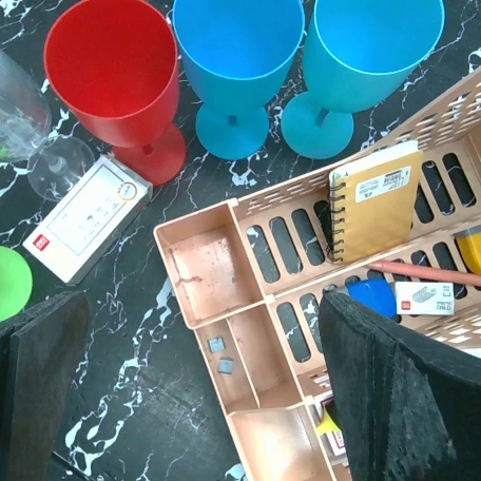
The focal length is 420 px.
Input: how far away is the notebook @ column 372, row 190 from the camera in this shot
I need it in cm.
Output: The depth is 34.4 cm.
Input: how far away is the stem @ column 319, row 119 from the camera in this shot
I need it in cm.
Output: The depth is 40.9 cm.
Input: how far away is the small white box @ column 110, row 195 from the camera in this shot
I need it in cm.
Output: The depth is 37.6 cm.
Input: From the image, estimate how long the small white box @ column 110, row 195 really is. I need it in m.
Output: I make the small white box @ column 110, row 195 about 0.115 m.
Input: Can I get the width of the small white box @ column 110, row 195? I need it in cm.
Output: I'd say 5.9 cm.
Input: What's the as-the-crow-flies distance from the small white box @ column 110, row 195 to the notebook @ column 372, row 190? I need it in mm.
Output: 229 mm
